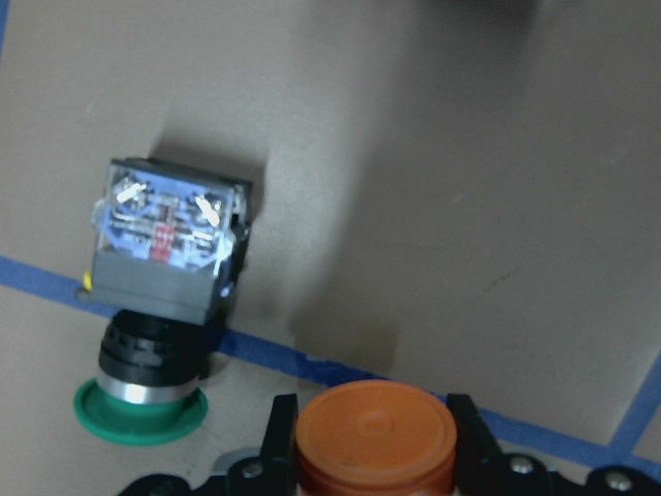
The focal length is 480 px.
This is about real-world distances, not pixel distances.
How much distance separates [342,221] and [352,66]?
0.048 metres

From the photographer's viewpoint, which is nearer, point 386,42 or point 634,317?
point 386,42

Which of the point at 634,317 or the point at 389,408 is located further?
the point at 634,317

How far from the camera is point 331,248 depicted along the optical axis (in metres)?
0.159

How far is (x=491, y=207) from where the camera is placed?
155mm

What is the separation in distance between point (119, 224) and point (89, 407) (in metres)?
0.057

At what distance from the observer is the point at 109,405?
13.6cm

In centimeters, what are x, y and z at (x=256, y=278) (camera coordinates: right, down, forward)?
(-2.6, 1.0, 16.2)

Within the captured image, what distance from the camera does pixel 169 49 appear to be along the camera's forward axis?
143 mm

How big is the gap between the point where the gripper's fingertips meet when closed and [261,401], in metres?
0.041

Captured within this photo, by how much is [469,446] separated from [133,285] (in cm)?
9.5

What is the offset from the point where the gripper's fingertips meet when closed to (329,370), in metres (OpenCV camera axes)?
(-0.014, -0.014, 0.011)

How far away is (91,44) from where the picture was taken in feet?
0.467

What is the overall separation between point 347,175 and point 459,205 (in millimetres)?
37

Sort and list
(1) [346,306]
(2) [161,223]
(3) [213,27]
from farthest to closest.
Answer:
(1) [346,306] → (3) [213,27] → (2) [161,223]

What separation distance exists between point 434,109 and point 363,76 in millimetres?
24

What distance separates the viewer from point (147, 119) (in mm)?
148

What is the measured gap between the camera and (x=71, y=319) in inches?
6.52

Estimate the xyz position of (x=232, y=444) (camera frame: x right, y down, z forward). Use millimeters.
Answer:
(-28, 55, 135)

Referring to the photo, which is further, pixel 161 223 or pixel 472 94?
pixel 472 94

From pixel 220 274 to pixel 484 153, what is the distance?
0.292ft

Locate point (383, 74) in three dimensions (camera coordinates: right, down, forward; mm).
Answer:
(15, -53, 145)

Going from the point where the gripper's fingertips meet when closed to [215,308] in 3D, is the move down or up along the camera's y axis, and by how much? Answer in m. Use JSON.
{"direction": "up", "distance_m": 0.041}

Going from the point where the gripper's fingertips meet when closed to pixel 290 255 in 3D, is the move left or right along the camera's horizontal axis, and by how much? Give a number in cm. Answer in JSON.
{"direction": "left", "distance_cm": 2.7}

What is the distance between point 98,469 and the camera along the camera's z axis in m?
0.181

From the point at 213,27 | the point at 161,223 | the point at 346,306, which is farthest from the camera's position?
the point at 346,306

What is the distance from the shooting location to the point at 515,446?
0.455 ft
